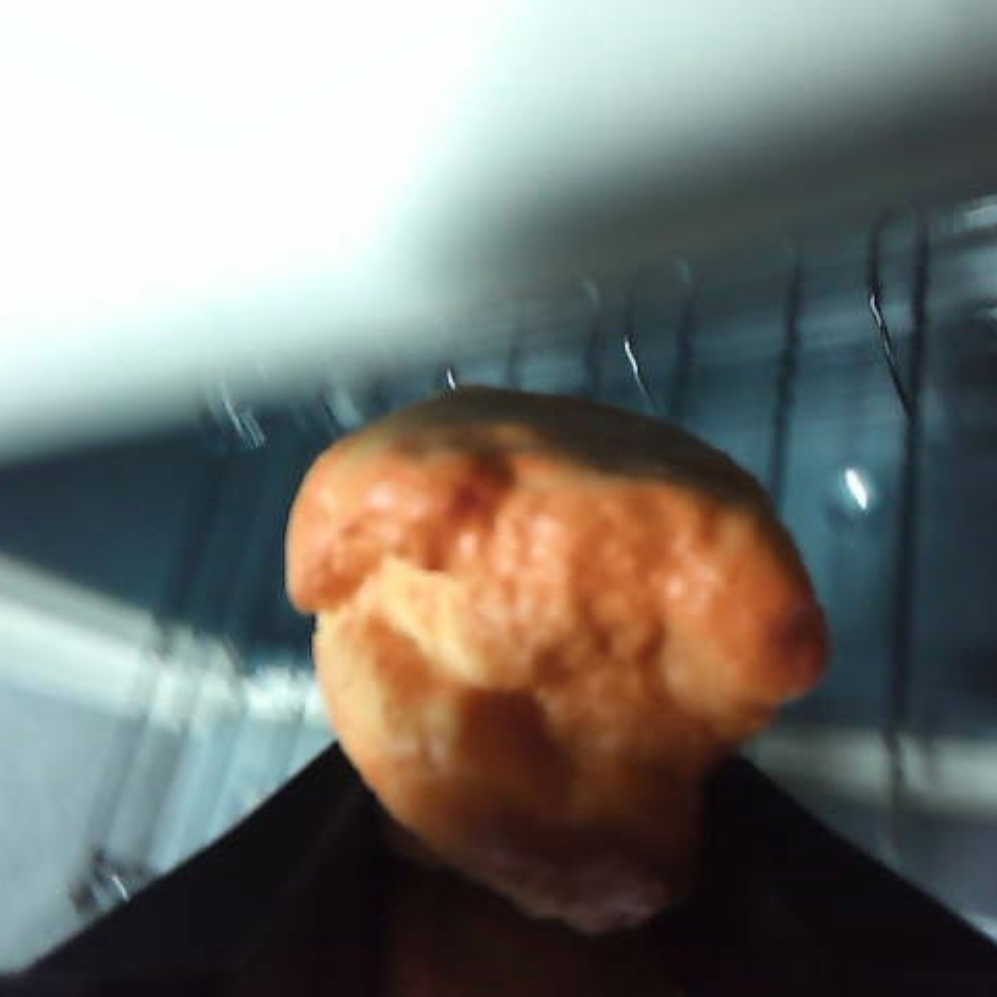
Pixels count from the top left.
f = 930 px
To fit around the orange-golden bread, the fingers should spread 5 centimeters.
